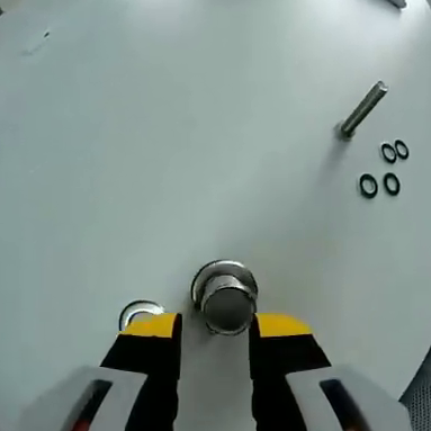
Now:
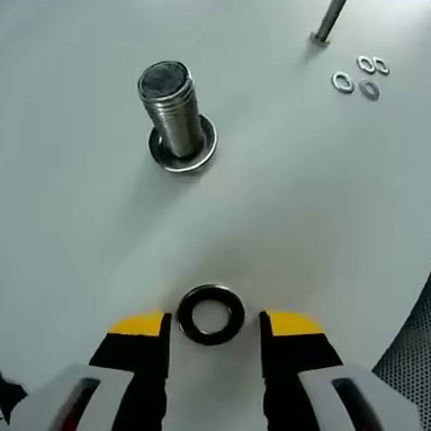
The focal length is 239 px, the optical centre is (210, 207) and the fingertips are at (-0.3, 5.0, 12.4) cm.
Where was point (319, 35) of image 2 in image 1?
[345, 128]
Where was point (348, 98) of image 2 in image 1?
[373, 200]
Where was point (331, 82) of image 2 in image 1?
[357, 186]
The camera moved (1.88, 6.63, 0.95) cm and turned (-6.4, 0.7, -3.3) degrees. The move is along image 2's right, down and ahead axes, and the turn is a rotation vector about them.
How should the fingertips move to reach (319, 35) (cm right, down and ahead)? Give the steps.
Match in image 1: (345, 128)
Lens distortion: too large to triangulate
Estimated depth ≈ 14.0 cm
Right of the camera ≈ 8.7 cm
Down from the camera ≈ -13.8 cm
From the fingertips = (right, down, depth) − fingertips = (8.7, -13.8, 14.0) − (-0.3, 5.0, 12.4) = (9.0, -18.8, 1.6) cm
Between the fingers? no
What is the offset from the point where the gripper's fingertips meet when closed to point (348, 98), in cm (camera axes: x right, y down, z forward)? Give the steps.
Match in image 1: (373, 200)
Lens distortion: too large to triangulate
Estimated depth ≈ 14.0 cm
Right of the camera ≈ 10.1 cm
Down from the camera ≈ -7.9 cm
From the fingertips = (right, down, depth) − fingertips = (10.1, -7.9, 14.0) − (-0.3, 5.0, 12.4) = (10.4, -12.9, 1.6) cm
Between the fingers? no
